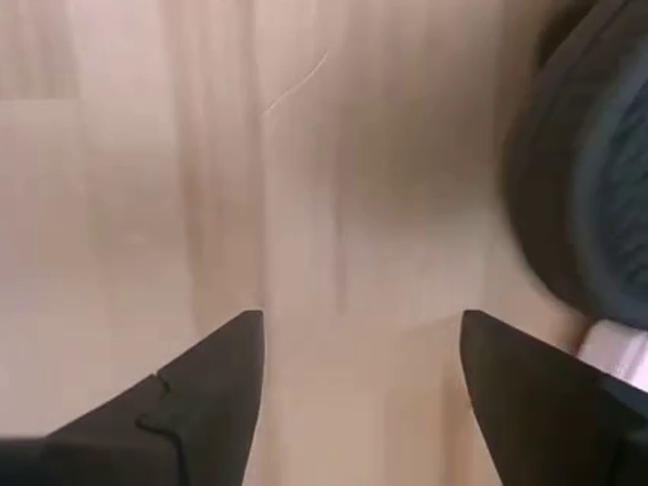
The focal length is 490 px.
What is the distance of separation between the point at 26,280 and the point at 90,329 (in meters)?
0.02

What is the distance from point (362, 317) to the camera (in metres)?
0.18

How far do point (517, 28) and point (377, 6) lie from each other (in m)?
0.06

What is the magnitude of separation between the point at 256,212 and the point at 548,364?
101mm

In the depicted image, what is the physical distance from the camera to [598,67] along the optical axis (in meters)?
0.10

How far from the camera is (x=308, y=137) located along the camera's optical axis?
15.7cm

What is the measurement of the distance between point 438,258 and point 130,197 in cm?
11.6

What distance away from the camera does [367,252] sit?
0.18 meters

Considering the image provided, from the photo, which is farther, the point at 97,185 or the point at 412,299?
the point at 412,299

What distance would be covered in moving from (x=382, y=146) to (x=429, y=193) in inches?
1.11

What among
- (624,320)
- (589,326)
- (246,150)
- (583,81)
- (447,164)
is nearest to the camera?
(583,81)

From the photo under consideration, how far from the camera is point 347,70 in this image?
158mm

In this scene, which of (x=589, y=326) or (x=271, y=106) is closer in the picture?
(x=271, y=106)

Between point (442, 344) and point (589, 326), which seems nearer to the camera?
point (442, 344)

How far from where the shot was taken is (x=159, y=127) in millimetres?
137

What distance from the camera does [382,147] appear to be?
0.17 m

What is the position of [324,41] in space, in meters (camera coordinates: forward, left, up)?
(0.152, 0.000, 0.062)

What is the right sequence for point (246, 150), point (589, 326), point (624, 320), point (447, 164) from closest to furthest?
point (624, 320)
point (246, 150)
point (447, 164)
point (589, 326)

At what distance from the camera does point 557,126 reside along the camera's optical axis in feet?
0.33

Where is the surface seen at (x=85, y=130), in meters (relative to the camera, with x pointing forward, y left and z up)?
(0.129, 0.063, 0.029)

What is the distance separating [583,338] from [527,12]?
0.532 feet

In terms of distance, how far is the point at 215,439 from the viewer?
66mm

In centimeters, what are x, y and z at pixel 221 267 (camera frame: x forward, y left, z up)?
(15.5, 3.2, -0.8)
